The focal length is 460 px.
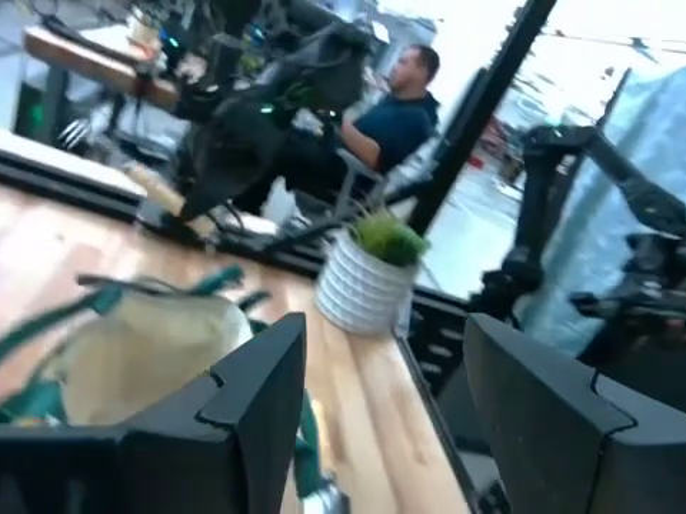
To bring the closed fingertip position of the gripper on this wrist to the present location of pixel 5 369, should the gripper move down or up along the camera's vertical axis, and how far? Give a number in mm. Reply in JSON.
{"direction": "down", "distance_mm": 79}

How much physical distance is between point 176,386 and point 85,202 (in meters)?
0.420

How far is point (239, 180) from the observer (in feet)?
1.491

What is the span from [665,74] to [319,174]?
1.777 metres

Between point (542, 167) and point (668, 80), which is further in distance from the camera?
point (668, 80)

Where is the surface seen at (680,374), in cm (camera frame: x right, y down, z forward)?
(145.7, 50.9, 196.2)

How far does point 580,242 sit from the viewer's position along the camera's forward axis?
218.5 centimetres

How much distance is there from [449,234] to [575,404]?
427.8cm

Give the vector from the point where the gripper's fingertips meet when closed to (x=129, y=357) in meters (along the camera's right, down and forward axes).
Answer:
(-0.186, 0.063, 0.268)

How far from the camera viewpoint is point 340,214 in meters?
0.769

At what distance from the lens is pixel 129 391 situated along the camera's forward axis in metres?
0.395

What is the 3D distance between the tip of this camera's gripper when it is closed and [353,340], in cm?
60.9

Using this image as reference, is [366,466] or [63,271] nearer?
[366,466]

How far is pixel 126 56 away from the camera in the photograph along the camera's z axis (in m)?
1.765

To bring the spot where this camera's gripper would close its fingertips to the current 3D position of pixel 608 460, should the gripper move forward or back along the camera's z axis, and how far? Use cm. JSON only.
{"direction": "back", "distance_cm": 5.3}

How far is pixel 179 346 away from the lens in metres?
0.384

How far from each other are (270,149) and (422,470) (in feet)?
1.275

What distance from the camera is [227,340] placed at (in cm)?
37.6

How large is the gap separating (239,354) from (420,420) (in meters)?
0.570

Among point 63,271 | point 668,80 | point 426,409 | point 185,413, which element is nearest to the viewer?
point 185,413

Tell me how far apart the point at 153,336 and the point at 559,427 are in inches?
14.18

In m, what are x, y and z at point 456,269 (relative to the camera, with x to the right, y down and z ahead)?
(0.935, 0.101, 3.807)

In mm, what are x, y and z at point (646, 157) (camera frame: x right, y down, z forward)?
(1436, -469, 2166)

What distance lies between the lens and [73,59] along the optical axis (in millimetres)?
1588

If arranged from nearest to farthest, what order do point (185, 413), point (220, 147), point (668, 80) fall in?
1. point (185, 413)
2. point (220, 147)
3. point (668, 80)

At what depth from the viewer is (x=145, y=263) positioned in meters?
0.640

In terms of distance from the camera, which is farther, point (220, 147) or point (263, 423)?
point (220, 147)
